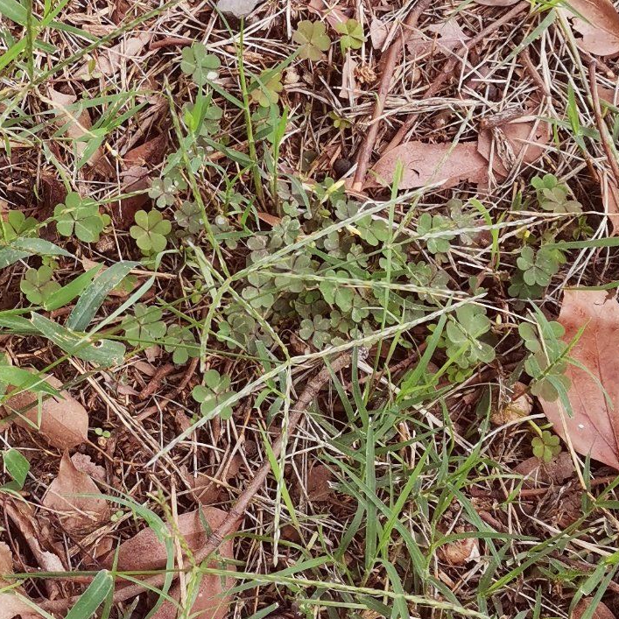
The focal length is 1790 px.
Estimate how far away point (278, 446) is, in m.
0.750
